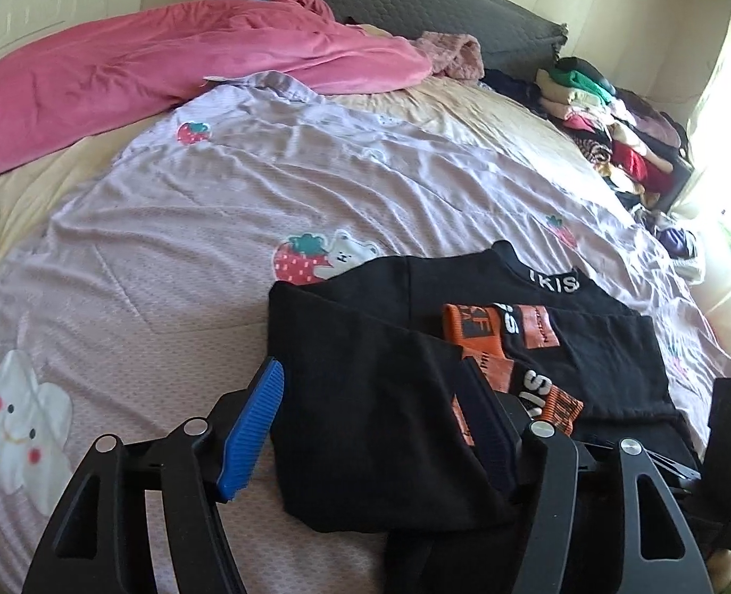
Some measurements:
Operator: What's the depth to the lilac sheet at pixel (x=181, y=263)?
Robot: Estimated at 0.236 meters.
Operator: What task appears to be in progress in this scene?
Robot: A black garment is apparently being folded on a bed.
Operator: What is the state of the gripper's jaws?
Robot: Open
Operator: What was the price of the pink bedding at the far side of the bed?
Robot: The price of the pink bedding cannot be determined from the photo.
